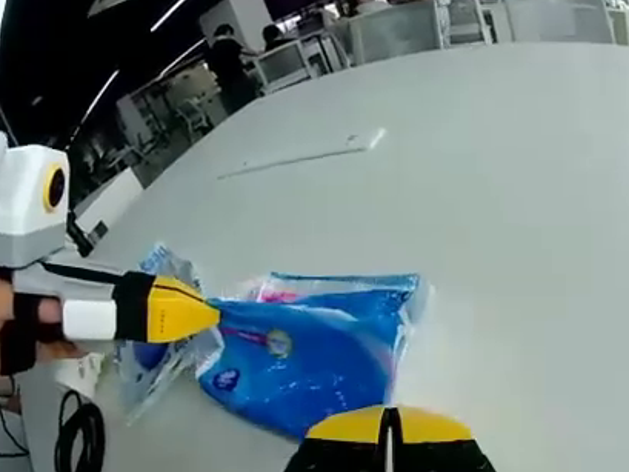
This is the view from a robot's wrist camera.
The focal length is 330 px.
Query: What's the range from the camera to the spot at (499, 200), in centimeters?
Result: Its depth is about 20.8 cm.
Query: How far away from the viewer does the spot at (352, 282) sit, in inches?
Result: Depth: 8.0 in.
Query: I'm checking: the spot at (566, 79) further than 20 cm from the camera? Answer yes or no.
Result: Yes
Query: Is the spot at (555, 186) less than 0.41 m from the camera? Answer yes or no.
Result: Yes
